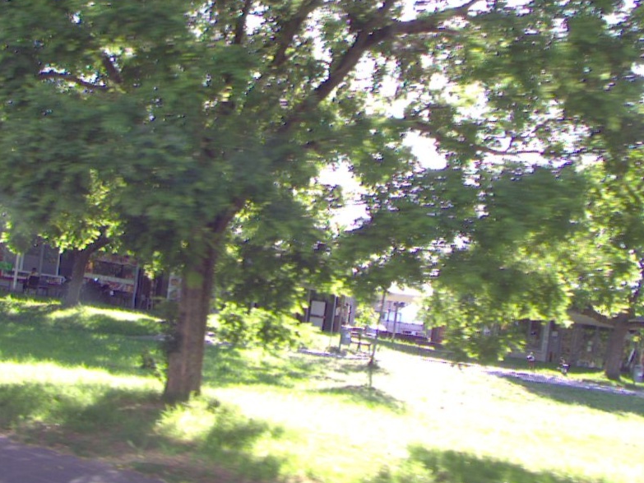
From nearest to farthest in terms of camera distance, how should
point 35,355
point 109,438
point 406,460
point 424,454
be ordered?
point 109,438
point 406,460
point 424,454
point 35,355

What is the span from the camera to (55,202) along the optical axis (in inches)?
202

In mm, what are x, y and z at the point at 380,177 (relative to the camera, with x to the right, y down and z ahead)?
(408, -451, 6302)

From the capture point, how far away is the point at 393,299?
6724mm

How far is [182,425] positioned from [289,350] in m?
2.83

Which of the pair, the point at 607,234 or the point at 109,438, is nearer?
the point at 109,438

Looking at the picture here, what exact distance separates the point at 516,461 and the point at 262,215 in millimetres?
5556

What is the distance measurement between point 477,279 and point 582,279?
23.0ft

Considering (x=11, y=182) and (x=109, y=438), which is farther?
(x=109, y=438)

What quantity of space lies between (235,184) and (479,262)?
1.79 meters

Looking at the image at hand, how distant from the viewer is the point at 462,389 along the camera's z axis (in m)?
23.9

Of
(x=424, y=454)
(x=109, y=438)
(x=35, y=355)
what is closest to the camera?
(x=109, y=438)

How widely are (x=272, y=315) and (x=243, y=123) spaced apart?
4.23 m

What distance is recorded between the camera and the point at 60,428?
7.49 m

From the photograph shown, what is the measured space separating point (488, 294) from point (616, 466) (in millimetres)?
6922

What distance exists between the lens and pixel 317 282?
28.0ft

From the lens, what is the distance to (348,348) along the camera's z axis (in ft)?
114

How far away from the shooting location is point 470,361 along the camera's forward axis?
11616mm

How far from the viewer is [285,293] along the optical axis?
10033mm

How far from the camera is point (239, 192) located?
5.67 metres

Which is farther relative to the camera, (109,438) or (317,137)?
(109,438)

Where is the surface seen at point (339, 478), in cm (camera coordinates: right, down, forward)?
(14, 196, 699)

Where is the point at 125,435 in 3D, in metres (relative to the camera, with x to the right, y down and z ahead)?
(-1.88, 1.79, 7.52)
